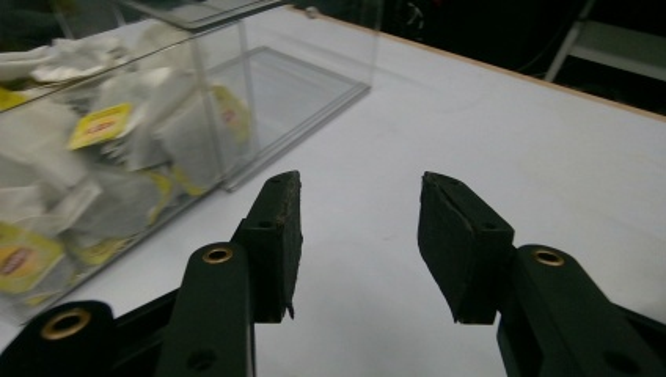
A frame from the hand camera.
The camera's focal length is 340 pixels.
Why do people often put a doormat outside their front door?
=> It lets people wipe dirt and water off their shoes before coming inside.
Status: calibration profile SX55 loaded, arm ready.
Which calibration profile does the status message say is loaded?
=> The loaded calibration profile is SX55.
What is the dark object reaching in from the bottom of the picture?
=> A two-fingered gripper
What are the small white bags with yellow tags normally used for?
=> Brewing tea
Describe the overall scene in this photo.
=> A black gripper with two open fingers is held over a white tabletop. On the left, a clear plastic container is filled with tea bags that have yellow tags, and next to it is an empty clear compartment. The background beyond the table is mostly dark.
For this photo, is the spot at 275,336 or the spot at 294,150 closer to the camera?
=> The spot at 275,336
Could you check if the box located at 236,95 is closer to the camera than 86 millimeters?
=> Nope
